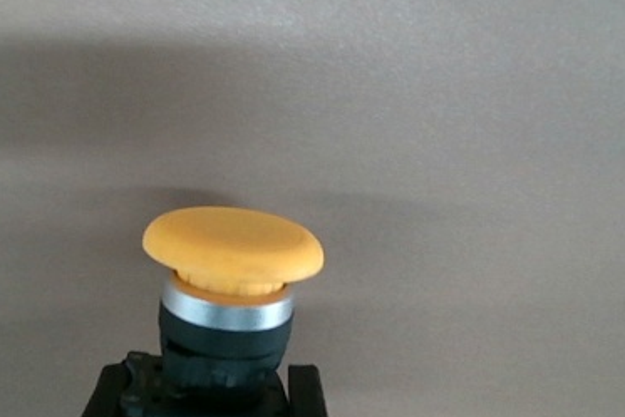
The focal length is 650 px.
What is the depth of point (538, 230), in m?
0.197
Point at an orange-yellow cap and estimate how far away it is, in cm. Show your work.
Pixel: (225, 252)
Opposite edges: (146, 252), (322, 252)
Span in the image = 322 - 146 = 176 px
Physical span ≈ 3.9 cm
Distance = focal length · physical span / span in the image = 650 · 3.9 / 176 = 14.4 cm
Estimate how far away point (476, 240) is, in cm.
19.6
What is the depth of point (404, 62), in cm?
18.5
